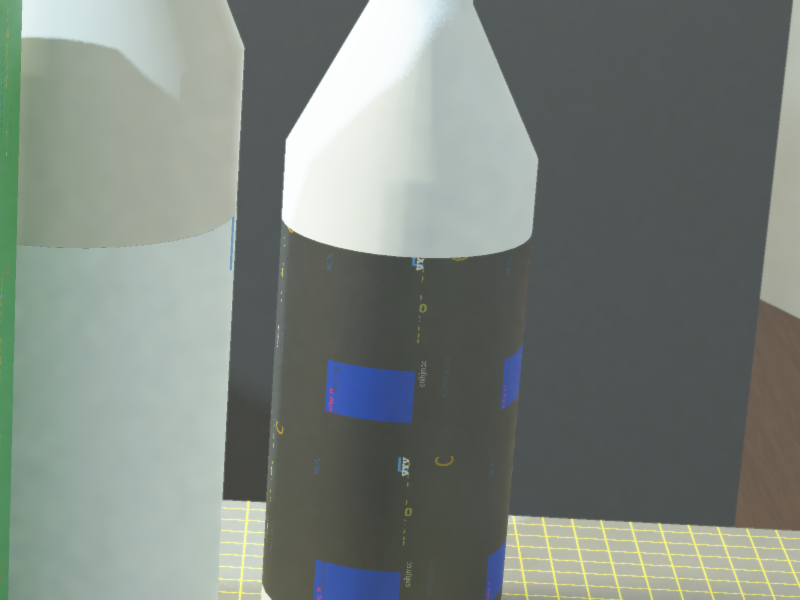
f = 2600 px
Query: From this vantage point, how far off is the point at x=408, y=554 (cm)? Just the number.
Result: 68.1
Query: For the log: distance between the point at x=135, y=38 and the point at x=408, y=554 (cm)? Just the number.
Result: 20.1
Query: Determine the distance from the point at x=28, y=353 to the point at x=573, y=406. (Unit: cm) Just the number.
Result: 62.2
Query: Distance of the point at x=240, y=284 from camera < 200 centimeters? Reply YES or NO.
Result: YES
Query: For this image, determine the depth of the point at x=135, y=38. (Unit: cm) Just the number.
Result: 53.0
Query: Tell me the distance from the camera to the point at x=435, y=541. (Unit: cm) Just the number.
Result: 68.2
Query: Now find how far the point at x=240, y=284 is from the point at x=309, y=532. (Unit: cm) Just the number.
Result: 44.5
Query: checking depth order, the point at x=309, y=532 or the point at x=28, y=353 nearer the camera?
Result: point at x=28, y=353
